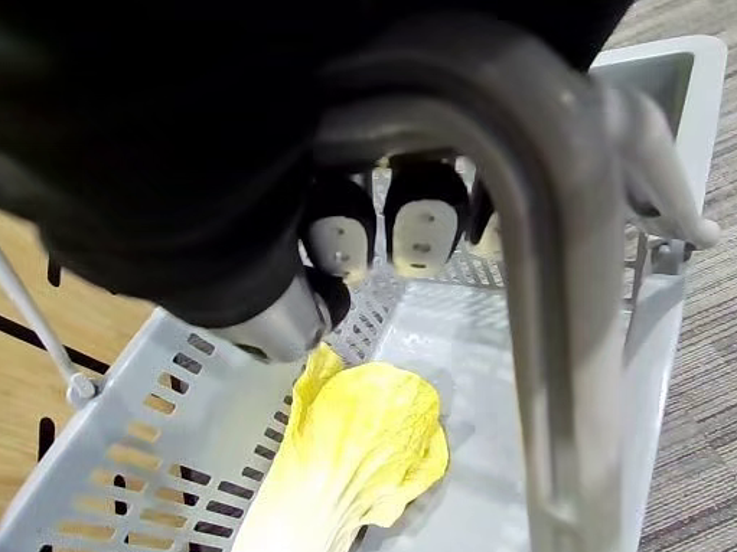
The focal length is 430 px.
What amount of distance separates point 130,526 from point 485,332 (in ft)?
0.90

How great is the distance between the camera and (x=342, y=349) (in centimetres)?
34.5

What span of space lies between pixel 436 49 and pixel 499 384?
1.001ft

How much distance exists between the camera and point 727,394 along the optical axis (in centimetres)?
57.6

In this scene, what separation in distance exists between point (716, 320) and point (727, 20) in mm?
774

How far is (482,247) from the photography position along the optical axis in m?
0.11

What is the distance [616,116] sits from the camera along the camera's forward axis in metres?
0.08

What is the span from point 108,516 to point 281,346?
0.674ft

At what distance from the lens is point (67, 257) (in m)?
0.06

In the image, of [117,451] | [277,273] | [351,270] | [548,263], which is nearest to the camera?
[548,263]

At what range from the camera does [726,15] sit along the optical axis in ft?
3.29

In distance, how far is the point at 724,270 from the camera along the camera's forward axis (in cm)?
67.5

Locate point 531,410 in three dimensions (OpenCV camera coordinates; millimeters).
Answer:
(25, 21, 68)

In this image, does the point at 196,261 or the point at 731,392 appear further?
the point at 731,392

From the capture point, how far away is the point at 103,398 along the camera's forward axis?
22.4cm

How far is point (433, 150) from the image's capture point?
2.44 inches

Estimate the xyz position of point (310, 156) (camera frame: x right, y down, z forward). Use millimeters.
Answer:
(-9, -18, 66)

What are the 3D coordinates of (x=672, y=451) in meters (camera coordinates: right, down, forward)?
(0.382, 0.222, 0.557)

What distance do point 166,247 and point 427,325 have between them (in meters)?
0.33

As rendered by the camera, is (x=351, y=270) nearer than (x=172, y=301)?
No

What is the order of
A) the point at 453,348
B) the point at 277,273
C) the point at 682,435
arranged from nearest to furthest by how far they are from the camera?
1. the point at 277,273
2. the point at 453,348
3. the point at 682,435

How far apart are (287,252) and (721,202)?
896 millimetres

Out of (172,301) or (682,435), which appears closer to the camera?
(172,301)
